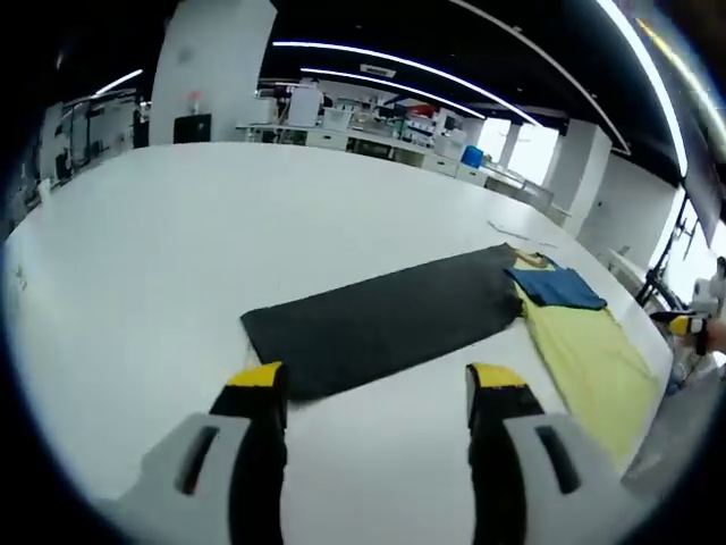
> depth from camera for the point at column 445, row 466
That's 11.3 cm.
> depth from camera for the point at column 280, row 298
That's 21.1 cm.
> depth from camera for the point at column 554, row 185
That's 361.5 cm.
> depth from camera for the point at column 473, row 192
That's 88.6 cm.
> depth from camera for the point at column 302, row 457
That's 10.5 cm.
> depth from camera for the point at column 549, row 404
That's 15.8 cm.
